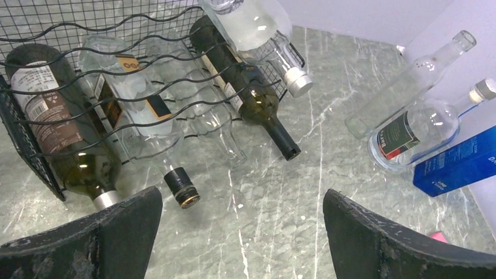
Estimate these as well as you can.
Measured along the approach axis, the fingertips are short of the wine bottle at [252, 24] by 35 cm.
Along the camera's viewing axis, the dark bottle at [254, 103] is 46 cm out.
